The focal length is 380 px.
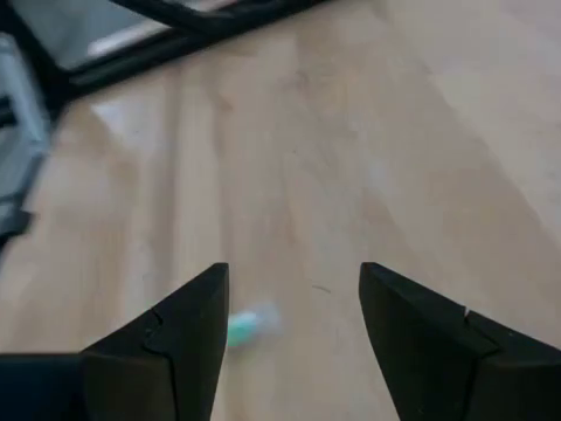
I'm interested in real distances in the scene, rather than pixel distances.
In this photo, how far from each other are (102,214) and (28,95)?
0.236 m

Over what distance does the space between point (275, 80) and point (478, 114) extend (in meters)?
0.198

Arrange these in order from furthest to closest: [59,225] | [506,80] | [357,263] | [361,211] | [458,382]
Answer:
[59,225] > [506,80] > [361,211] > [357,263] > [458,382]

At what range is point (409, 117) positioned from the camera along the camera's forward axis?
305 mm

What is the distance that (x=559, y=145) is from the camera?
0.822ft

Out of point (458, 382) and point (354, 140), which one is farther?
point (354, 140)

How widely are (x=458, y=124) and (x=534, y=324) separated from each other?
6.01 inches

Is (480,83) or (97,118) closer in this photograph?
(480,83)

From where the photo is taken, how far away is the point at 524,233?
22.1cm

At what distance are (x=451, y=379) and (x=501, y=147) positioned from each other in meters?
0.240

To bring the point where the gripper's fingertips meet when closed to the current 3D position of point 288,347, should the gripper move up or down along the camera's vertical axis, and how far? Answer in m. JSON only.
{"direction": "down", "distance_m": 0.059}

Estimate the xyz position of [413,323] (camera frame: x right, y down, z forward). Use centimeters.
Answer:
(2.7, 2.3, 7.8)

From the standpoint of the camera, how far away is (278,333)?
22.2 cm

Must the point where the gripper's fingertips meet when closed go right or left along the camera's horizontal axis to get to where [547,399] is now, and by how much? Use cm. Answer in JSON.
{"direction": "right", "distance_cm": 2.9}

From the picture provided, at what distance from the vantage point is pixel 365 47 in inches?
15.20

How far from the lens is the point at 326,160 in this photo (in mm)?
301

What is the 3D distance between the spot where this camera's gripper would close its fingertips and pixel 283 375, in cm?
12.0

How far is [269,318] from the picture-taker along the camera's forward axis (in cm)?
22.9

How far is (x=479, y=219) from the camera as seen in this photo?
233mm

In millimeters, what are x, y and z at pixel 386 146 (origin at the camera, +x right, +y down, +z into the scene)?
(80, -48, 292)

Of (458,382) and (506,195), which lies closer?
(458,382)

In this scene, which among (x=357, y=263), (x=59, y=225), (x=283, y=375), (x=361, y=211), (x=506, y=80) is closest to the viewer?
(x=283, y=375)

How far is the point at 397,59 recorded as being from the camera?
35.7cm

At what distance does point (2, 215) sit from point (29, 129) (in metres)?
0.126

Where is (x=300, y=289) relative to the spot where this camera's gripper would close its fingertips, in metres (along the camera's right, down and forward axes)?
(0.008, 0.030, 0.126)

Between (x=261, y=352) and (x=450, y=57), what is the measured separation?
293mm

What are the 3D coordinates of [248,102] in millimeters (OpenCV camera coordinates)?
(-33, -110, 384)
